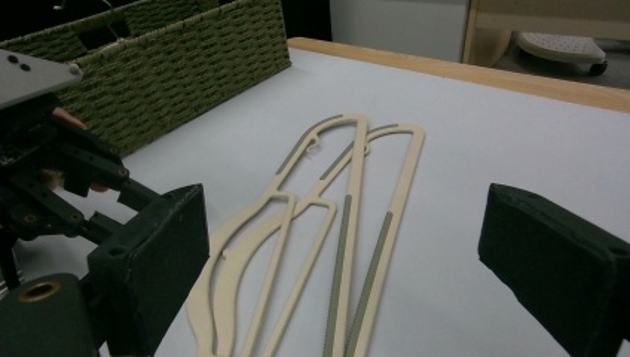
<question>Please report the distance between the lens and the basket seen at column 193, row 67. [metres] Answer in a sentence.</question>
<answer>It's 0.429m away.</answer>
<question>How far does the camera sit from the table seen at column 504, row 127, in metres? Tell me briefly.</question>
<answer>Around 0.338m.</answer>
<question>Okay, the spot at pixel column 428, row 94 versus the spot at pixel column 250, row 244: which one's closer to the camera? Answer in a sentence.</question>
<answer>The closer one is the spot at pixel column 250, row 244.</answer>
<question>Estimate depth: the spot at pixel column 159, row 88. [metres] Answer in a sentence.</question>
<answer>Its depth is about 0.406m.</answer>
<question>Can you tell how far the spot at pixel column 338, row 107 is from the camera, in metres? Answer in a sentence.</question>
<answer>The depth is 0.421m.</answer>
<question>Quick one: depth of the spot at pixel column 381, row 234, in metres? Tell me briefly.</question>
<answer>Maybe 0.256m.</answer>
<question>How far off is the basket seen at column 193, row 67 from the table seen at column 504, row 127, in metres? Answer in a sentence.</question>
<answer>That's roughly 0.383m.</answer>
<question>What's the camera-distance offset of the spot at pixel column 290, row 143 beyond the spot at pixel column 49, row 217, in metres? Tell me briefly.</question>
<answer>0.174m behind.</answer>
